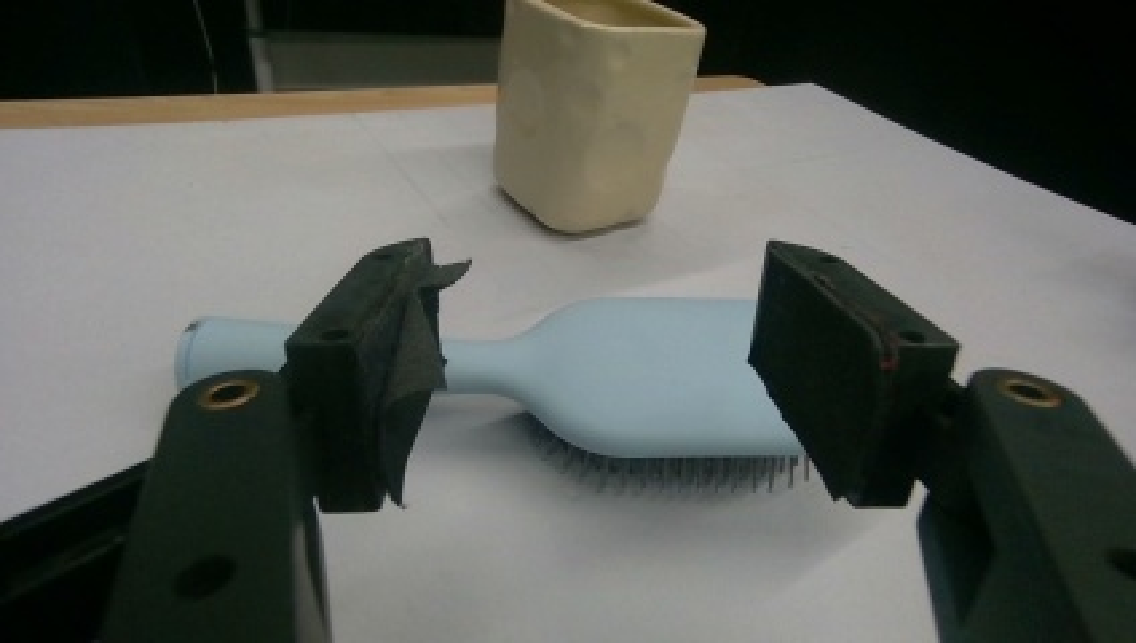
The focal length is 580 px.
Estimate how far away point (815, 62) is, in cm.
93.3
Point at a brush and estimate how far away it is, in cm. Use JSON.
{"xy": [628, 373], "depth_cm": 18.8}
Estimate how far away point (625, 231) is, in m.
0.34
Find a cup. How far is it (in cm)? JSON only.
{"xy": [598, 70], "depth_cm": 25.9}
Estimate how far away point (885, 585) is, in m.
0.18
